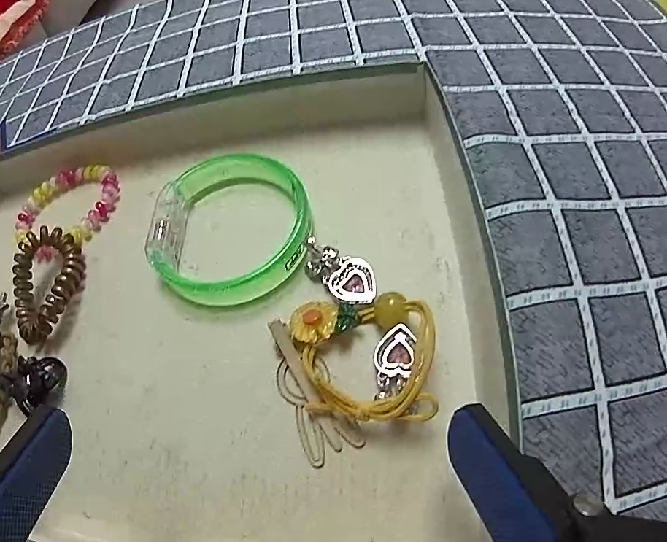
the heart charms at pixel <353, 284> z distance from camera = 17.5 centimeters
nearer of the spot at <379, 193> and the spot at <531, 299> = the spot at <531, 299>
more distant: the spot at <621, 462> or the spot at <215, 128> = the spot at <215, 128>
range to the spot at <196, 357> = 17.3 centimeters
